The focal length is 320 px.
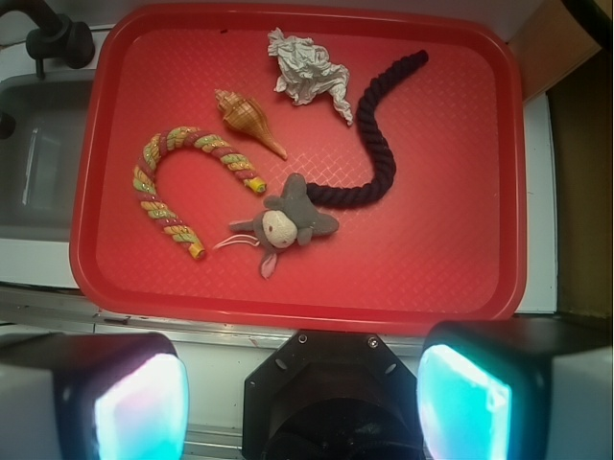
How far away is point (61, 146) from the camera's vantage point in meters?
0.325

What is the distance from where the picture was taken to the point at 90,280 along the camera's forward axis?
11.18 inches

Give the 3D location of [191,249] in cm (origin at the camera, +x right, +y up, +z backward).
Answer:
(-8.9, -1.3, -28.0)

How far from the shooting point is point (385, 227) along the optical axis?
284 millimetres

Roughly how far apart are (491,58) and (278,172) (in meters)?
0.240

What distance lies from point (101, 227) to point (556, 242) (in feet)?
1.441

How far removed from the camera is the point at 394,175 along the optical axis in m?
0.288

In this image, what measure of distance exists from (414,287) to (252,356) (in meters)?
0.159

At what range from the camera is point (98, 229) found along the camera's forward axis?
0.974 feet

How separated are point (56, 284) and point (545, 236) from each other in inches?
19.16

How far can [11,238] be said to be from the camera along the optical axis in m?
0.315

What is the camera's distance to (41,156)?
324mm

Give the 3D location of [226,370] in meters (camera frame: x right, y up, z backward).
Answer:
(-0.059, -0.124, -0.286)

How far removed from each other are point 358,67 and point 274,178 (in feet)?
0.449

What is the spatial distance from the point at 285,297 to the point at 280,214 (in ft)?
0.253

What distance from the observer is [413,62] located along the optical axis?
29.4 cm

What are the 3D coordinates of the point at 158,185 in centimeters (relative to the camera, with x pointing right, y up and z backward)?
(-12.5, 4.6, -29.5)

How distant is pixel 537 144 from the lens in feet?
0.968
